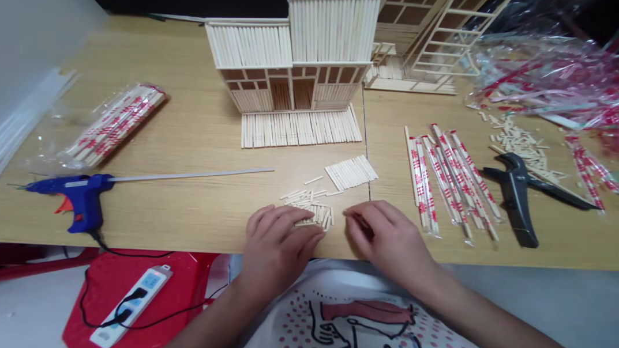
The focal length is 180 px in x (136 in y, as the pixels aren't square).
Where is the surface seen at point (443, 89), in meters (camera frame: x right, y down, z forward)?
(0.276, -0.233, 0.383)

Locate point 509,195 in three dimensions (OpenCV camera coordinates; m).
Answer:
(0.325, 0.045, 0.322)

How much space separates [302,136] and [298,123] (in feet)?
0.116

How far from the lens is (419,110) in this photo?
371mm

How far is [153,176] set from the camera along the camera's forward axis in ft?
0.933

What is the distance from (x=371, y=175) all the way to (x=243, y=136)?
23.6cm

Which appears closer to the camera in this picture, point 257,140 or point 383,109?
point 257,140

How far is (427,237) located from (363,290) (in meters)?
0.137

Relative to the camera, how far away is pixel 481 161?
0.348m

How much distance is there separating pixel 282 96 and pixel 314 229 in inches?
12.46

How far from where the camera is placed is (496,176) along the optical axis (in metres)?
0.336

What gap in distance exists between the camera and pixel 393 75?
1.268 ft

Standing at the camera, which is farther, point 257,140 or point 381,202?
point 257,140

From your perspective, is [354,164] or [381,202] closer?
[381,202]

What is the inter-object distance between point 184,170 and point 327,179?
0.238m

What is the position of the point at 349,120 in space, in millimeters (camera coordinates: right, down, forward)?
(74, -132, 339)

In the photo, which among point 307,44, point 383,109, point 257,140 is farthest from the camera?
point 383,109

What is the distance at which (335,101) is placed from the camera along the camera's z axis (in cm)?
31.5

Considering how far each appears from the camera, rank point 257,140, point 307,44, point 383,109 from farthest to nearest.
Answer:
point 383,109, point 257,140, point 307,44

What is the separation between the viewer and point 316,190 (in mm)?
293

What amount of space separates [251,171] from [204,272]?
474 mm

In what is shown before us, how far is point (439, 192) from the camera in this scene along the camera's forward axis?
1.035 ft

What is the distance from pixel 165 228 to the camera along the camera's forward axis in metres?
0.261
